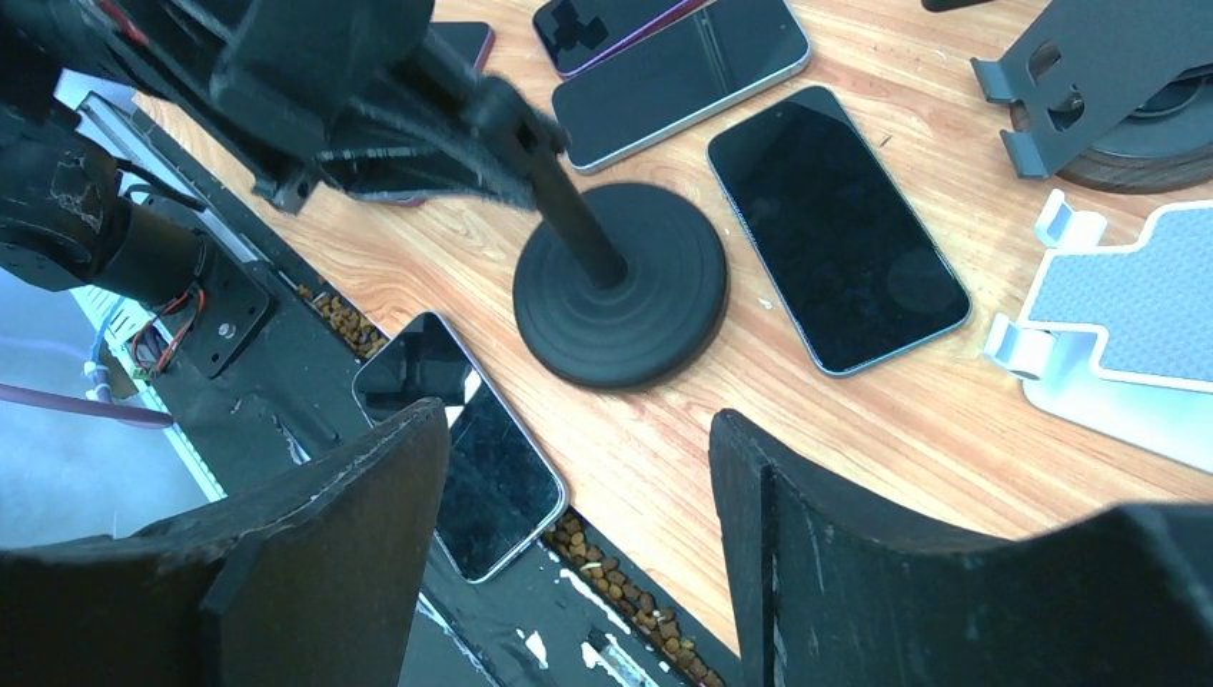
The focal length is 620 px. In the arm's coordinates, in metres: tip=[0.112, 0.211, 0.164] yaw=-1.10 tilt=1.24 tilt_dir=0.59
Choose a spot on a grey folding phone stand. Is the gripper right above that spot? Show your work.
Grey folding phone stand: at (1105, 347)
Where the gripper would land: (700, 484)
Gap right in the image ~ 0.147 m
Gap up in the image ~ 0.031 m
Image right, in the arm's axes = (cos(yaw), sin(yaw)) = (cos(-1.10), sin(-1.10)) = (0.454, -0.891)
Image up, in the arm's axes = (-sin(yaw), cos(yaw)) = (0.891, 0.454)
Move = gap right * image right + gap up * image up = 0.147 * (0.454, -0.891) + 0.031 * (0.891, 0.454) = (0.094, -0.117) m
Goal = tip + move = (0.112, 0.211) + (0.094, -0.117) = (0.206, 0.094) m
Length of the move = sqrt(0.094**2 + (-0.117)**2) = 0.150 m
Lined up (within 0.02 m)? 0.150 >= 0.02, so no
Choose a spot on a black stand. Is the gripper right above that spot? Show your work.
Black stand: at (1100, 79)
Where the gripper would land: (700, 484)
Gap right in the image ~ 0.176 m
Gap up in the image ~ 0.144 m
Image right, in the arm's axes = (cos(yaw), sin(yaw)) = (cos(-1.10), sin(-1.10)) = (0.454, -0.891)
Image up, in the arm's axes = (-sin(yaw), cos(yaw)) = (0.891, 0.454)
Move = gap right * image right + gap up * image up = 0.176 * (0.454, -0.891) + 0.144 * (0.891, 0.454) = (0.208, -0.091) m
Goal = tip + move = (0.112, 0.211) + (0.208, -0.091) = (0.320, 0.120) m
Length of the move = sqrt(0.208**2 + (-0.091)**2) = 0.227 m
Lined up (within 0.02 m)? 0.227 >= 0.02, so no
